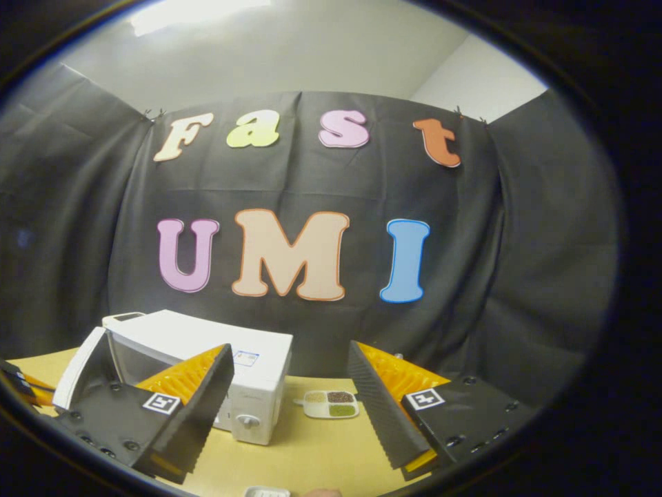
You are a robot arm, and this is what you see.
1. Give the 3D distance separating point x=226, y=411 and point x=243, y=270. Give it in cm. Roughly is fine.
50 centimetres
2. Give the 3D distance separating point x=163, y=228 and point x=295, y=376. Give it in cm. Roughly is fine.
79 centimetres
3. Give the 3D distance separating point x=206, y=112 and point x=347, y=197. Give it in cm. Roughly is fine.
83 centimetres
